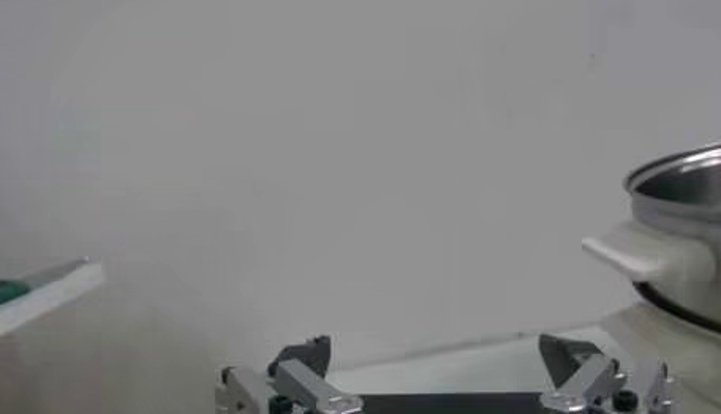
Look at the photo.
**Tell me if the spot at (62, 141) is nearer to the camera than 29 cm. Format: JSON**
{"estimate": false}

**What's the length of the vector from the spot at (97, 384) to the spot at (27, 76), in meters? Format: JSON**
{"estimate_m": 0.403}

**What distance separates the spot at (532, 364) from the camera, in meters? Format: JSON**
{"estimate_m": 0.563}

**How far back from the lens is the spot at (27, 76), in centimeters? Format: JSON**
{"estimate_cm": 65.4}

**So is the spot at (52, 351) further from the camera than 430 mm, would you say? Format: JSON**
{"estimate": true}

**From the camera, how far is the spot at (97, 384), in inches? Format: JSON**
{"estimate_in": 28.7}

